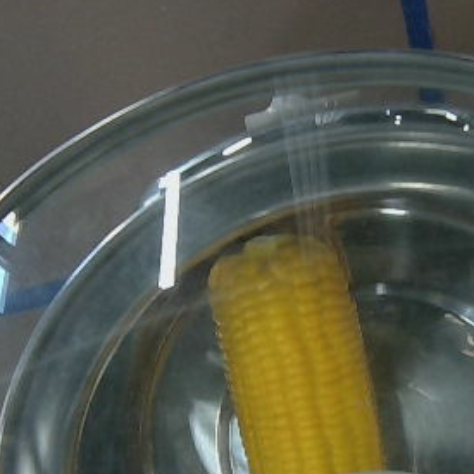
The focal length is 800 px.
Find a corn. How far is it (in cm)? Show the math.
Position in the image: (283, 309)
Endpoints: (230, 381), (364, 350)
Apparent size = sqrt((364 - 230)^2 + (381 - 350)^2) = 138 px
Actual size: about 4.8 cm
Distance = focal length * actual size / apparent size = 800 * 4.8 / 138 = 27.8 cm
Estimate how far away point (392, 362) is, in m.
0.309
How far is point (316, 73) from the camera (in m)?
0.196
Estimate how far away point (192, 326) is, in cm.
26.3
